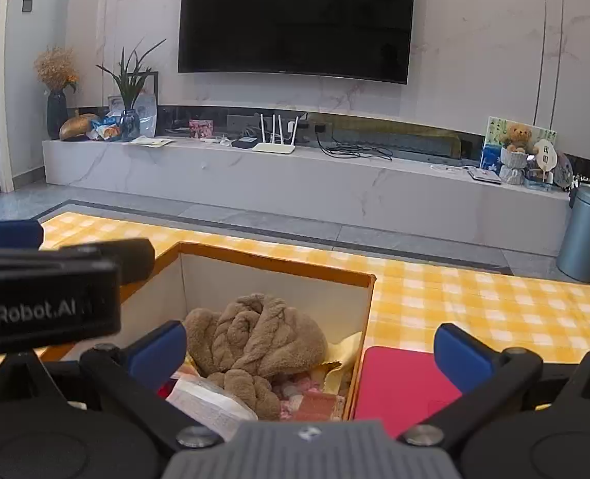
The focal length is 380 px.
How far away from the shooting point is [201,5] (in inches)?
66.65

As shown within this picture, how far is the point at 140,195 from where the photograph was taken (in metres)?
2.034

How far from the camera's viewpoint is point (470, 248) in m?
1.625

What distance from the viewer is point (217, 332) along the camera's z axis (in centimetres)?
31.0

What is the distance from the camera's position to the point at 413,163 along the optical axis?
1770 mm

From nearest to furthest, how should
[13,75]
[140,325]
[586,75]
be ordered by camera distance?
[140,325], [586,75], [13,75]

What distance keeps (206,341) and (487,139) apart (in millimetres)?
1822

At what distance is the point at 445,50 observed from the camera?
1592 millimetres

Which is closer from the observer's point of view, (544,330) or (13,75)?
(544,330)

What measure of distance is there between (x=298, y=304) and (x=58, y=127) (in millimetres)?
2432

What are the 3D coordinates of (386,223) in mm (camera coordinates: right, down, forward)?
(426, -77, 1754)

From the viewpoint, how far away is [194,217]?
5.868 feet

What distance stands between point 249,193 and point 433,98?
102.6 cm

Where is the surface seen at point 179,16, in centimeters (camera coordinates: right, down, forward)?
(-66.4, -124.9, 182.8)

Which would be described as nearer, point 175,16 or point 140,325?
point 140,325

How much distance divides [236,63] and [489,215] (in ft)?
4.749

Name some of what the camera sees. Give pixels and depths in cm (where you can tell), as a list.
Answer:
- yellow checked cloth [514, 304]: 49.7 cm
- white packet [210, 402]
- bunched brown fluffy towel [256, 340]: 29.2 cm
- open cardboard box [277, 264]: 36.8 cm

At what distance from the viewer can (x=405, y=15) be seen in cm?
149.5
